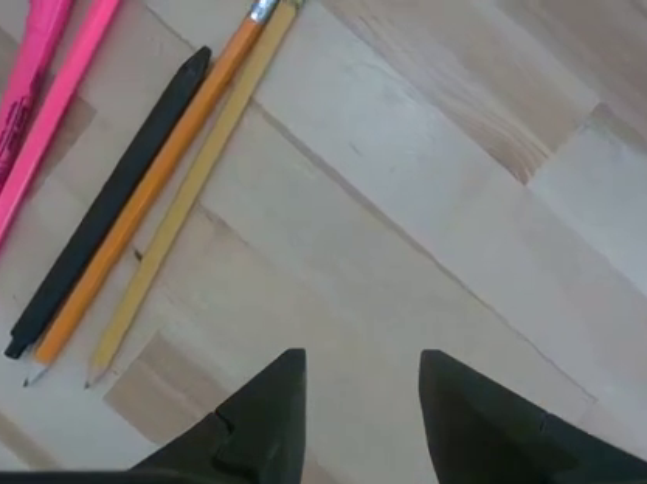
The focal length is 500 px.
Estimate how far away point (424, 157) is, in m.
0.196
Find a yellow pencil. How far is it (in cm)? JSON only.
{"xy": [179, 203], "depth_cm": 20.0}
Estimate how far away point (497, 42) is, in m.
0.192
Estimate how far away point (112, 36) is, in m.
0.196
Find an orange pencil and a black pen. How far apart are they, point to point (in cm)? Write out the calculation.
Orange pencil: at (241, 44), depth: about 19.2 cm
Black pen: at (92, 230), depth: about 19.9 cm
Offset across the image: about 9.3 cm
Depth offset = 19.9 - 19.2 = 0.7 cm
Total distance = sqrt(offset across the image^2 + depth offset^2) = sqrt(9.3^2 + 0.7^2) = 9.3 cm
